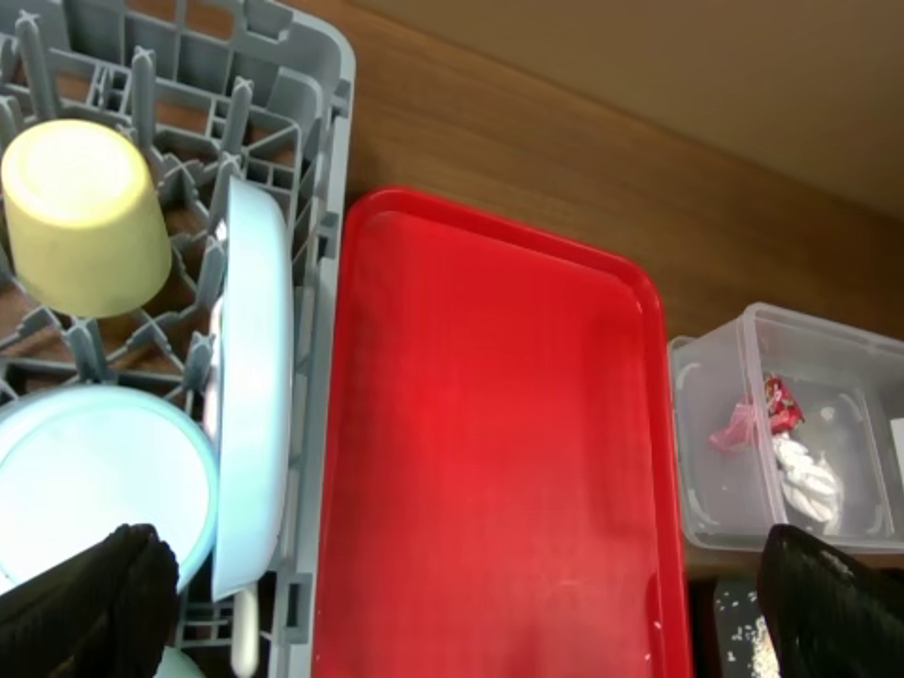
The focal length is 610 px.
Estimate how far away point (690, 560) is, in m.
0.499
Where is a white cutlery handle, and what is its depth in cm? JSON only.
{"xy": [247, 631], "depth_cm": 31.0}
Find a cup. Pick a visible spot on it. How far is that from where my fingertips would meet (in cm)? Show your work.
Where the fingertips would meet: at (461, 557), depth ≈ 9.5 cm
Cup: at (87, 215), depth ≈ 26.5 cm
Ahead = object depth - fingertip depth = 26.5 - 9.5 = 17.0 cm
Right of the fingertips ≈ -16.5 cm
Down from the fingertips ≈ -8.8 cm
Total distance = √(ahead² + right² + down²) = √(17.0² + (-16.5)² + (-8.8)²) = 25.3 cm
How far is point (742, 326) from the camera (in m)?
0.472
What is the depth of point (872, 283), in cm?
77.5
